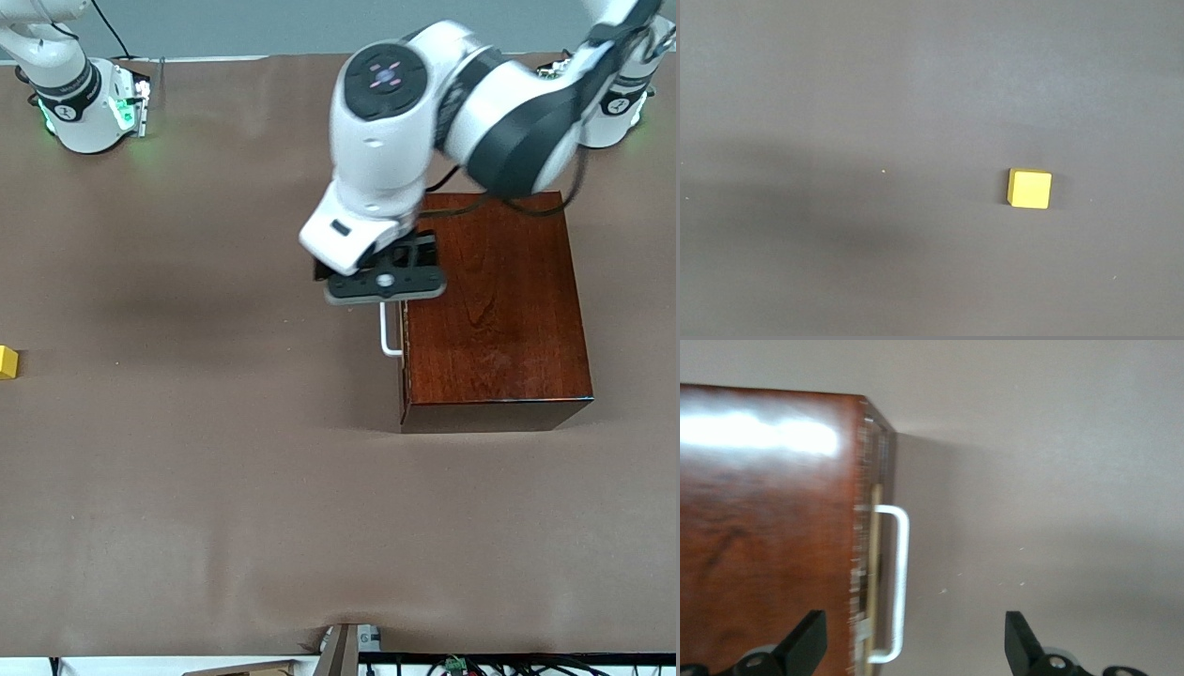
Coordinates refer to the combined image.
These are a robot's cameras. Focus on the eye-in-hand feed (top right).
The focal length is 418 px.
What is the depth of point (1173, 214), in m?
0.617
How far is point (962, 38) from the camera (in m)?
0.582
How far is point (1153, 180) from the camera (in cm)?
60.8
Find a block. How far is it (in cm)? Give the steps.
Position in the image: (1029, 187)
Endpoints: (1008, 187), (1050, 191)
Size in pixels = √((1050 - 1008)² + (191 - 187)²) = 42 px
True size ≈ 5.7 cm
Depth = focal length · true size / size in pixels = 418 · 5.7 / 42 = 56.7 cm
